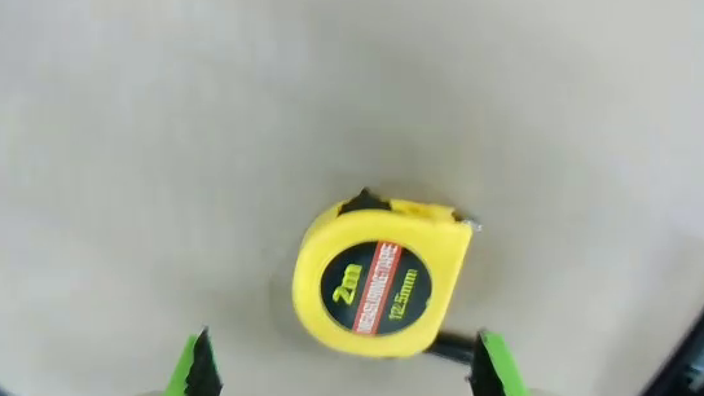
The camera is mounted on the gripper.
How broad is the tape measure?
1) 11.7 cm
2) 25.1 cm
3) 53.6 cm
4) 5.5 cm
4
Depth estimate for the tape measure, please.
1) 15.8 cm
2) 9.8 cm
1
